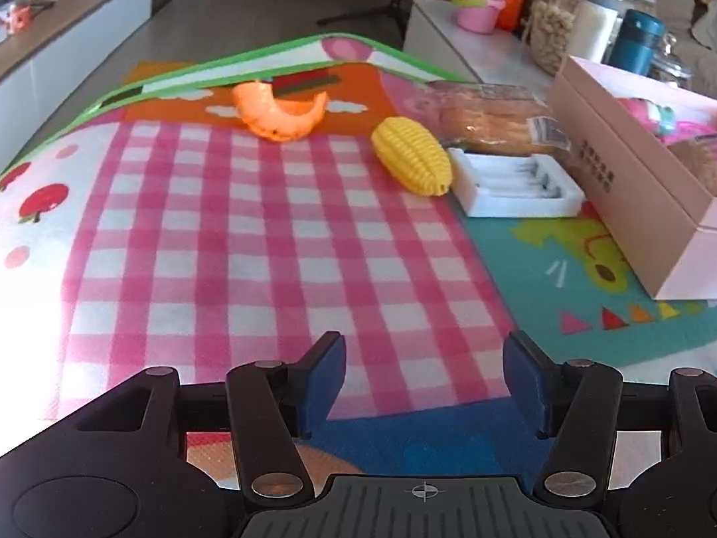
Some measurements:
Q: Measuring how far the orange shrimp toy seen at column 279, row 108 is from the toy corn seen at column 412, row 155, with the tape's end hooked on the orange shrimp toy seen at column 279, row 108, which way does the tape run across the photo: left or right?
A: right
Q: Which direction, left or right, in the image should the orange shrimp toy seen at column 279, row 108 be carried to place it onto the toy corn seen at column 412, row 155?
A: right
